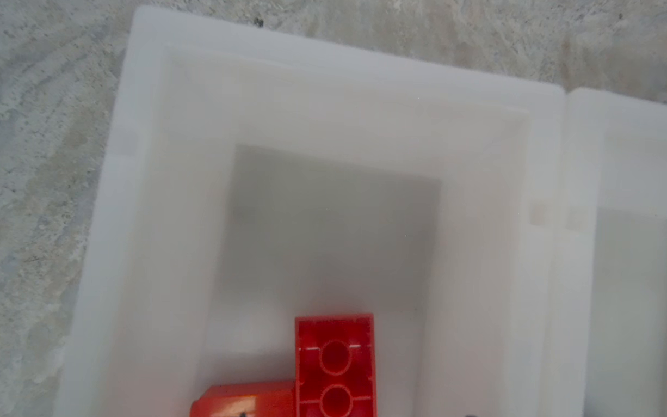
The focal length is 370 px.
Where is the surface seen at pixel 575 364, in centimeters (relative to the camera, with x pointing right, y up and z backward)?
(6.3, -3.8, -9.0)

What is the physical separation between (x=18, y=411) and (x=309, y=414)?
0.127 meters

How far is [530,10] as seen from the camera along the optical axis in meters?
0.189

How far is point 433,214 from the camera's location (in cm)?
17.0

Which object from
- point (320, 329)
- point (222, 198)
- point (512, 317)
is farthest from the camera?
point (222, 198)

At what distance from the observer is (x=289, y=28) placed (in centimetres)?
18.5

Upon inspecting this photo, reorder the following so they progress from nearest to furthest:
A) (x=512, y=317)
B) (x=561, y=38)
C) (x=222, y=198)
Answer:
(x=512, y=317), (x=222, y=198), (x=561, y=38)

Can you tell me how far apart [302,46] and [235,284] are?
10.5 centimetres

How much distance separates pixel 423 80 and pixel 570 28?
0.472 ft

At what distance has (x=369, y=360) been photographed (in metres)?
0.144

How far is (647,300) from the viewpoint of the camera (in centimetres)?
16.9

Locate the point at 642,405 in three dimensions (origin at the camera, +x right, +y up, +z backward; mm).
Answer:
(148, -88, -162)

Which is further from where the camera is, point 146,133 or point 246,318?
point 246,318

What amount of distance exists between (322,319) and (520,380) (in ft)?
0.249

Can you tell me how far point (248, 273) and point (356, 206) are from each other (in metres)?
0.057

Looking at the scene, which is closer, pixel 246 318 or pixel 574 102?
pixel 574 102

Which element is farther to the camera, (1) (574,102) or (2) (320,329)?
(2) (320,329)

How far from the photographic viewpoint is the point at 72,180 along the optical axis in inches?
6.88

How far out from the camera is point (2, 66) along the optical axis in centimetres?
18.1

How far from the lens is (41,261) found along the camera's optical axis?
17.0 cm

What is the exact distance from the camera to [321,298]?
0.547 feet

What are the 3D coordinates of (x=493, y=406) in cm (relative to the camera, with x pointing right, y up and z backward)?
(4.2, -4.9, -9.2)

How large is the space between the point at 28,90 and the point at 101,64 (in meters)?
0.034
